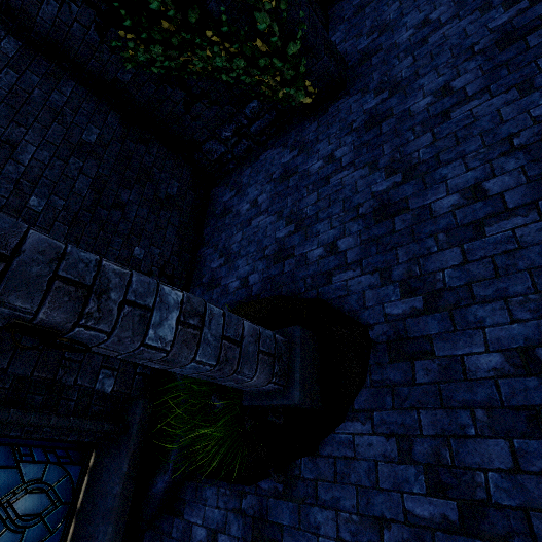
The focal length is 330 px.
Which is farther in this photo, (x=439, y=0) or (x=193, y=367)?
(x=439, y=0)

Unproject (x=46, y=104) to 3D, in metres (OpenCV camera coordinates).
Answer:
(-3.35, -2.49, 4.87)

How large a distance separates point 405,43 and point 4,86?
18.2 feet

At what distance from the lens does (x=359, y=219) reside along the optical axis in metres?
3.79

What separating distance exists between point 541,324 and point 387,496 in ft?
5.42

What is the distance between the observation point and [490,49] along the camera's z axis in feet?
11.6

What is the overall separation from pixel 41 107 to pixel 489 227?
5940 millimetres

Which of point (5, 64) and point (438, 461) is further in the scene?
point (5, 64)

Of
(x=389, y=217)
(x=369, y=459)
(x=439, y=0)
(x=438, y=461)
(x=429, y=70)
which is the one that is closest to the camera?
(x=438, y=461)

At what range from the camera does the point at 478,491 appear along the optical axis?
214 centimetres

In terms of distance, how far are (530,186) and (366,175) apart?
66.2 inches

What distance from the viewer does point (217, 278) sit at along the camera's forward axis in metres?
5.38

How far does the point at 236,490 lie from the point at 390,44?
19.9 ft

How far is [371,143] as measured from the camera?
4.18 m

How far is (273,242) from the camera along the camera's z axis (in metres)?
4.75

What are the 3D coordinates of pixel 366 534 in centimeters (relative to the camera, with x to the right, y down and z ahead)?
(71, 196, 246)

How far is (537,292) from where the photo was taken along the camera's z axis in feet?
7.76

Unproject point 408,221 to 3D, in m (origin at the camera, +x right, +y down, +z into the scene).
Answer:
(1.38, -0.50, 3.33)

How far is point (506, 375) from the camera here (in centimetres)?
229

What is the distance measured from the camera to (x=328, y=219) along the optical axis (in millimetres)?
4145

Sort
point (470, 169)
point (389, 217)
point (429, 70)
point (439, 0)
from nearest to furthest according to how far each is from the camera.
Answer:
1. point (470, 169)
2. point (389, 217)
3. point (429, 70)
4. point (439, 0)

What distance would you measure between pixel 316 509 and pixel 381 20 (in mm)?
6554

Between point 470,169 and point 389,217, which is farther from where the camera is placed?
point 389,217
